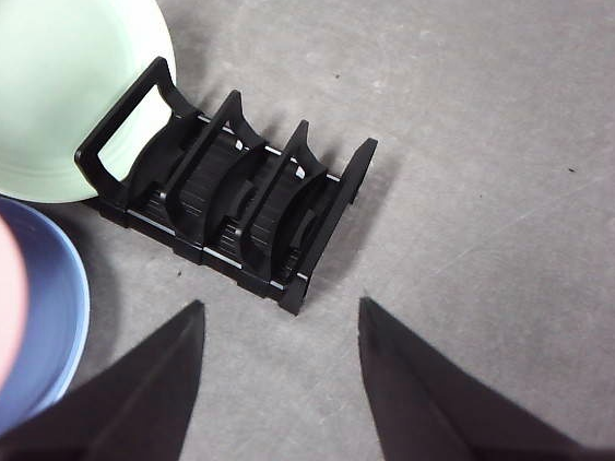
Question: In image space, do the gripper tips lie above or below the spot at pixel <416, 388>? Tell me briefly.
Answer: In the image, the gripper tips are above the spot at pixel <416, 388>.

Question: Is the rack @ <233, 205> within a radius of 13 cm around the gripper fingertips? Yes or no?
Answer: no

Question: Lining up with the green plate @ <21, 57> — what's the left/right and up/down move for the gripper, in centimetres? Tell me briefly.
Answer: Shift it 18.4 cm left and 3.8 cm up.

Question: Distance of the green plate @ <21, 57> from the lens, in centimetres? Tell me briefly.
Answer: Roughly 35.1 cm from the viewpoint.

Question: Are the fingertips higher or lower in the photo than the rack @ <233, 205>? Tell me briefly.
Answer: The fingertips are lower in the photo.

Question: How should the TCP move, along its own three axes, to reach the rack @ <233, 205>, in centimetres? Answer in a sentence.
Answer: The gripper should go 3.8 cm left, 7.5 cm down and 25.6 cm forward.

